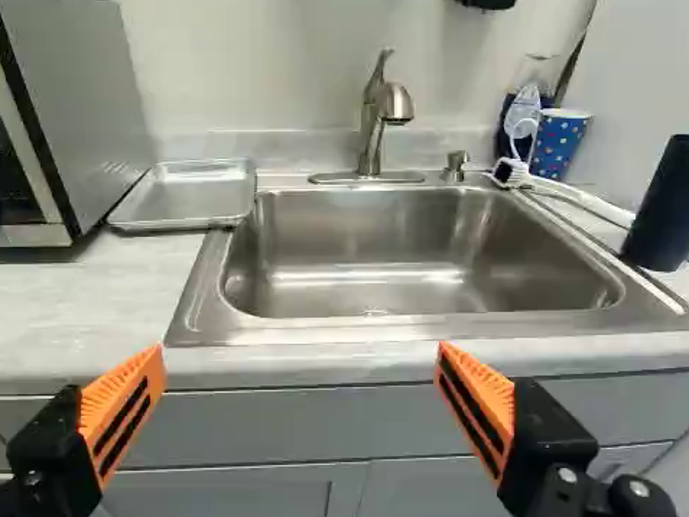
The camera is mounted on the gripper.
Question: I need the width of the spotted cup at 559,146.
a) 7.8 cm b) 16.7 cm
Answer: a

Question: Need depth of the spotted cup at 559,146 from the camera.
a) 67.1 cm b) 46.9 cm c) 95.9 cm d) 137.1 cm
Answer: a

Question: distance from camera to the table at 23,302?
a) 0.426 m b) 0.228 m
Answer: a

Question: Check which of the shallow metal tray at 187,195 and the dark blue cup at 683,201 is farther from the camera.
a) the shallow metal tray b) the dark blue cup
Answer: a

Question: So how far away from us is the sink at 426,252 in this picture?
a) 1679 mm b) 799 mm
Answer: b

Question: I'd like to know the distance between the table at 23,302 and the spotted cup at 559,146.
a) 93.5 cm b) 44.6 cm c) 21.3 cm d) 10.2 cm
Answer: a

